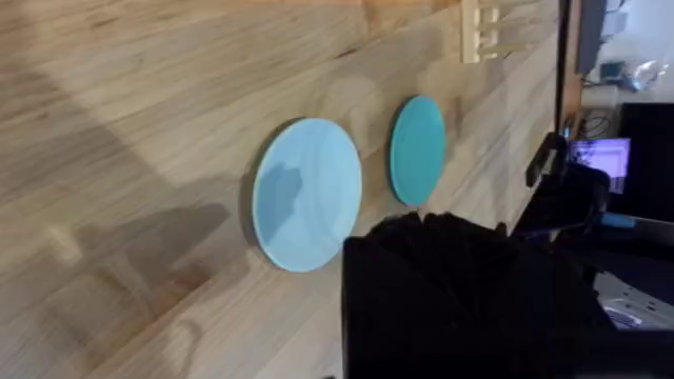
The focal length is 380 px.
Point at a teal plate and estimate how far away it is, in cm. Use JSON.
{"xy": [418, 150], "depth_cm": 40.6}
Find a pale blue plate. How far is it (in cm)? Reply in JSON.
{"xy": [308, 192], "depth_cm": 28.6}
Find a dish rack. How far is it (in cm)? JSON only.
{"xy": [487, 35], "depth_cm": 50.2}
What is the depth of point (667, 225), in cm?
203.9
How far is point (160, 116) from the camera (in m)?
0.198
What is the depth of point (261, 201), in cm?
25.1
